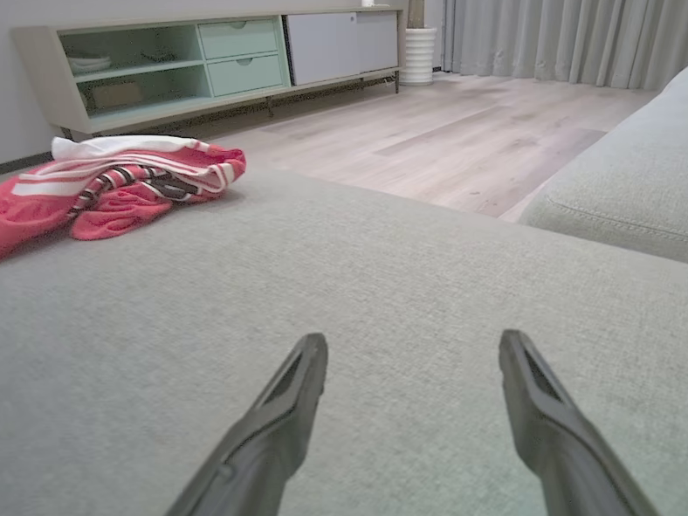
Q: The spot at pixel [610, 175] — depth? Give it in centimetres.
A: about 49.0 cm
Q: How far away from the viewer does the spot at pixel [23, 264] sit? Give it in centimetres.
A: about 34.2 cm
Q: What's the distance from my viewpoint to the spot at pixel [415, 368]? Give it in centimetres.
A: about 19.2 cm
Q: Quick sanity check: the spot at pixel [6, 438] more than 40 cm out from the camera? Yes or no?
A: no
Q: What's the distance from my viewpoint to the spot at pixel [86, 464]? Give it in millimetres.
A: about 177 mm
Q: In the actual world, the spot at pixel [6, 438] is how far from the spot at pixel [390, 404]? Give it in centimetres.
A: about 16.9 cm
